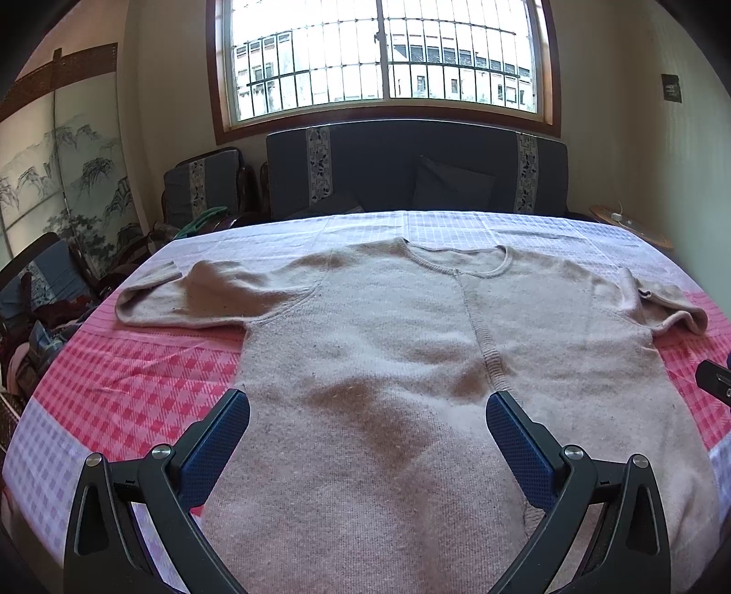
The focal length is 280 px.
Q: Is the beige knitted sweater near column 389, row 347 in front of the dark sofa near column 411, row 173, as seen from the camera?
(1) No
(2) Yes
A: (2)
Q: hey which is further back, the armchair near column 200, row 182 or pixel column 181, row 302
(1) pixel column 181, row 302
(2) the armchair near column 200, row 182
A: (2)
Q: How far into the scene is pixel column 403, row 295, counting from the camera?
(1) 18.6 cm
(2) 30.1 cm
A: (2)
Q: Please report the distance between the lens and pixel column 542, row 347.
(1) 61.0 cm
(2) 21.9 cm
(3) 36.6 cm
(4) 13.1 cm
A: (2)
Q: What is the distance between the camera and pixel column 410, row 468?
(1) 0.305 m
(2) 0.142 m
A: (2)
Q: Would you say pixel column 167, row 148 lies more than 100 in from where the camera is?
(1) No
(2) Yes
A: (1)
